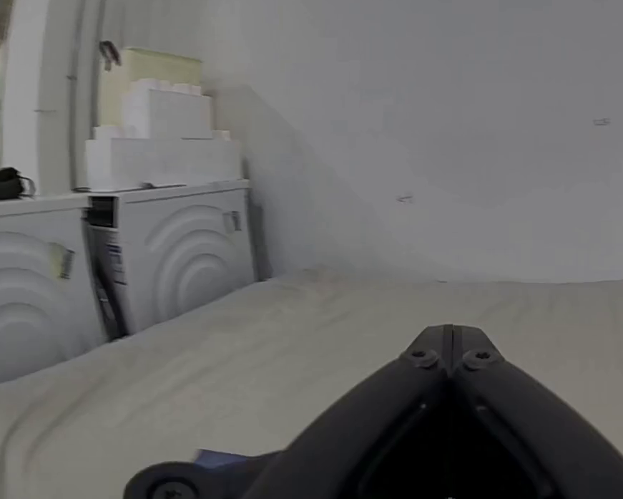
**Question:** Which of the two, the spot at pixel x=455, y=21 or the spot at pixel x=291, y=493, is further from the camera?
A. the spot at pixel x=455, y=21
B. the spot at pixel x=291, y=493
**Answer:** A

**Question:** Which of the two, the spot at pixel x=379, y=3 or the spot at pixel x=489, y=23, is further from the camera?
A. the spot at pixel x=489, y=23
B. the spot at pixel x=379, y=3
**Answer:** B

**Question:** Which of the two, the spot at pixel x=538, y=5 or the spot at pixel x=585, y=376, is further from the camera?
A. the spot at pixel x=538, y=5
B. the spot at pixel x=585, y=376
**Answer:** A

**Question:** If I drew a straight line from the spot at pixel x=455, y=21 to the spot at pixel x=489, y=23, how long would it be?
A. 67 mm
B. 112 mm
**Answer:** B

